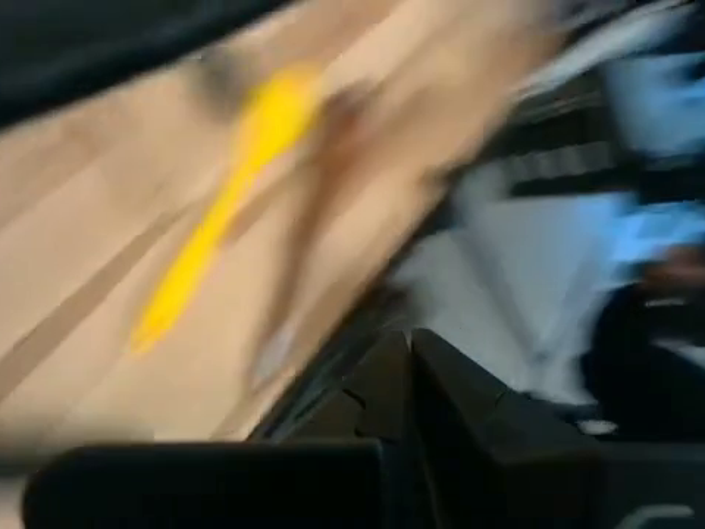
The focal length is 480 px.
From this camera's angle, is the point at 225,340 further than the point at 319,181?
No

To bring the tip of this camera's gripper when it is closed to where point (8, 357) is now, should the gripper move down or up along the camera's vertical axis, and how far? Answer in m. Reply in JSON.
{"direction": "down", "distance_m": 0.026}

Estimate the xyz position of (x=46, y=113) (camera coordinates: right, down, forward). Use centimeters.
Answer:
(-15.5, -7.6, 24.4)

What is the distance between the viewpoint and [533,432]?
6.0 centimetres

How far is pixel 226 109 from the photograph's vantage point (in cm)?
30.1

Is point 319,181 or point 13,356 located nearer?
point 13,356

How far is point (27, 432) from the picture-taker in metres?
0.244

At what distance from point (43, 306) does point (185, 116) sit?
5.13 inches

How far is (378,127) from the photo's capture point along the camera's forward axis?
37.7cm

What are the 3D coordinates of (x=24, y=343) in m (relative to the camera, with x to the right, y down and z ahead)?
(-0.165, 0.040, 0.242)

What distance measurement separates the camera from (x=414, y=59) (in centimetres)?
39.7

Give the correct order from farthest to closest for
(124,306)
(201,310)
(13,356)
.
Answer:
(201,310), (124,306), (13,356)

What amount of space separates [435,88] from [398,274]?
16.6 cm

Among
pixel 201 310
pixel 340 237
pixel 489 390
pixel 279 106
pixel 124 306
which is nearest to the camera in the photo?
pixel 489 390

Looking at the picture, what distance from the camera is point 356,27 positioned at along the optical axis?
36.0 centimetres

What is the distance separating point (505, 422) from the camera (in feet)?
0.207

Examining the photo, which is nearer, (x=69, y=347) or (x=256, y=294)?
(x=69, y=347)

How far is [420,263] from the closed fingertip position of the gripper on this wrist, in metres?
0.321

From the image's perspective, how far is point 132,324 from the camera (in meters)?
0.273

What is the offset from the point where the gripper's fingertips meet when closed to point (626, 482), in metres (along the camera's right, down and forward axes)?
(0.007, -0.004, -0.074)

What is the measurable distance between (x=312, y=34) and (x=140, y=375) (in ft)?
0.827

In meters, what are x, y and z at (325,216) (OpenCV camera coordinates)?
(-0.020, -0.035, 0.349)

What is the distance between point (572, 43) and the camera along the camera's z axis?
1.614 ft

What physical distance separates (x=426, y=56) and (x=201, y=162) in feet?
0.735

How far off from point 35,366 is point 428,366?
0.787ft

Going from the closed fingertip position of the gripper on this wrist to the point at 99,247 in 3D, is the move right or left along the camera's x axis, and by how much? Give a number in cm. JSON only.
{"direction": "left", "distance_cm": 15.1}

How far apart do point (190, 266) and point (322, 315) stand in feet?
0.338
